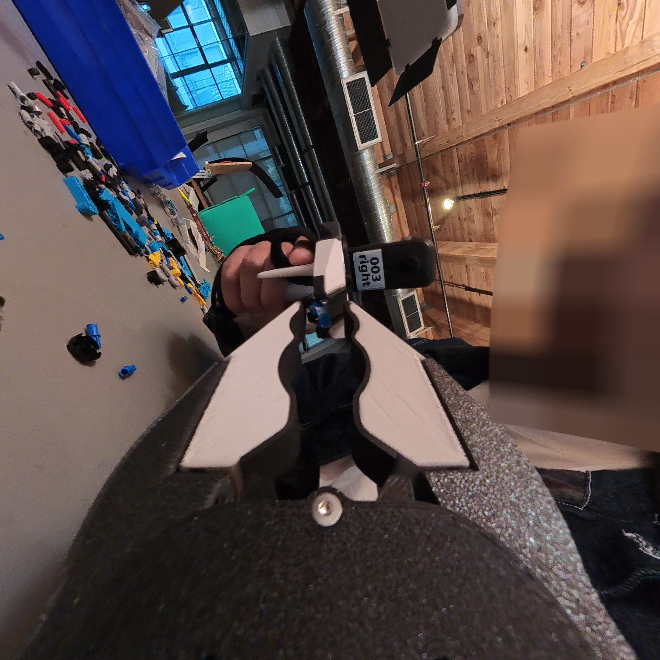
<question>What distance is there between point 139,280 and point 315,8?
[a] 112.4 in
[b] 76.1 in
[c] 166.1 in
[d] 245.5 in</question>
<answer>[c]</answer>
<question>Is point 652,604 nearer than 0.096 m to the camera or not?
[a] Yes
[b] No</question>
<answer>[b]</answer>
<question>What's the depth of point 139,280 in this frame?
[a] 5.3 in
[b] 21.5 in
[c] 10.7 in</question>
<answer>[c]</answer>
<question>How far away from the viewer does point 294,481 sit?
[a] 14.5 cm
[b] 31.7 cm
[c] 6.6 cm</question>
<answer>[b]</answer>
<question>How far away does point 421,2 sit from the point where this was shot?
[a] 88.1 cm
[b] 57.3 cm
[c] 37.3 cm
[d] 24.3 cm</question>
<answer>[b]</answer>
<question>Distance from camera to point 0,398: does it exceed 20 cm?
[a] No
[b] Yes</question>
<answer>[a]</answer>
